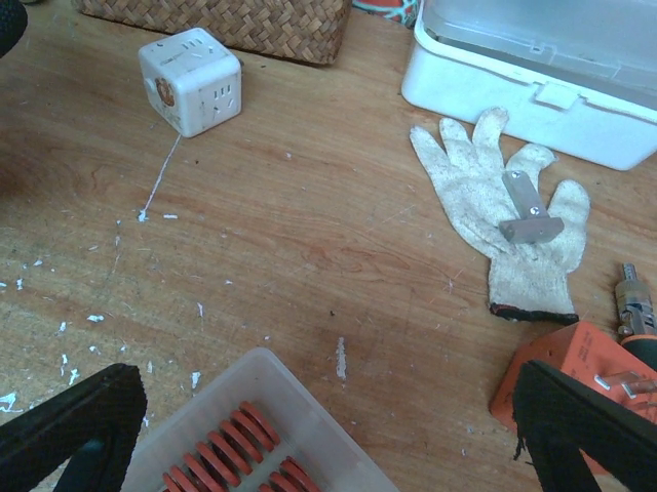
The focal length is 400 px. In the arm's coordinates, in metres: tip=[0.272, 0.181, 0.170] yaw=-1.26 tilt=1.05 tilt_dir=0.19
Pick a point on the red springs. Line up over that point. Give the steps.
Red springs: pixel (240, 451)
Going straight down, the gripper lands at: (281, 448)
Gap right in the image: about -0.021 m
Gap up in the image: about -0.004 m
Image right, in the arm's axes = (cos(yaw), sin(yaw)) = (cos(-1.26), sin(-1.26)) = (0.306, -0.952)
Image up, in the arm's axes = (-sin(yaw), cos(yaw)) = (0.952, 0.306)
Move = gap right * image right + gap up * image up = -0.021 * (0.306, -0.952) + (-0.004) * (0.952, 0.306) = (-0.010, 0.019) m
Target = tip + move = (0.272, 0.181) + (-0.010, 0.019) = (0.262, 0.200) m
Length of the move = sqrt((-0.010)^2 + 0.019^2) = 0.021 m
Already lined up (within 0.02 m)? 0.021 >= 0.02, so no
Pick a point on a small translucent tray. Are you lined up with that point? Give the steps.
Small translucent tray: pixel (270, 372)
Going straight down, the gripper lands at: (281, 448)
Gap right in the image: about -0.011 m
Gap up in the image: about 0.025 m
Image right, in the arm's axes = (cos(yaw), sin(yaw)) = (cos(-1.26), sin(-1.26)) = (0.306, -0.952)
Image up, in the arm's axes = (-sin(yaw), cos(yaw)) = (0.952, 0.306)
Move = gap right * image right + gap up * image up = -0.011 * (0.306, -0.952) + 0.025 * (0.952, 0.306) = (0.020, 0.018) m
Target = tip + move = (0.272, 0.181) + (0.020, 0.018) = (0.292, 0.199) m
Length of the move = sqrt(0.020^2 + 0.018^2) = 0.027 m
Lined up (within 0.02 m)? 0.027 >= 0.02, so no
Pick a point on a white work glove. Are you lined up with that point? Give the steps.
White work glove: pixel (503, 215)
Going straight down, the gripper lands at: (281, 448)
Gap right in the image: about 0.178 m
Gap up in the image: about 0.180 m
Image right, in the arm's axes = (cos(yaw), sin(yaw)) = (cos(-1.26), sin(-1.26)) = (0.306, -0.952)
Image up, in the arm's axes = (-sin(yaw), cos(yaw)) = (0.952, 0.306)
Move = gap right * image right + gap up * image up = 0.178 * (0.306, -0.952) + 0.180 * (0.952, 0.306) = (0.226, -0.114) m
Target = tip + move = (0.272, 0.181) + (0.226, -0.114) = (0.498, 0.067) m
Length of the move = sqrt(0.226^2 + (-0.114)^2) = 0.253 m
Lined up (within 0.02 m)? 0.253 >= 0.02, so no
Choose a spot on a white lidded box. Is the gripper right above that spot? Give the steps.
White lidded box: pixel (535, 82)
Going straight down, the gripper lands at: (281, 448)
Gap right in the image: about 0.197 m
Gap up in the image: about 0.279 m
Image right, in the arm's axes = (cos(yaw), sin(yaw)) = (cos(-1.26), sin(-1.26)) = (0.306, -0.952)
Image up, in the arm's axes = (-sin(yaw), cos(yaw)) = (0.952, 0.306)
Move = gap right * image right + gap up * image up = 0.197 * (0.306, -0.952) + 0.279 * (0.952, 0.306) = (0.326, -0.102) m
Target = tip + move = (0.272, 0.181) + (0.326, -0.102) = (0.598, 0.079) m
Length of the move = sqrt(0.326^2 + (-0.102)^2) = 0.342 m
Lined up (within 0.02 m)? 0.342 >= 0.02, so no
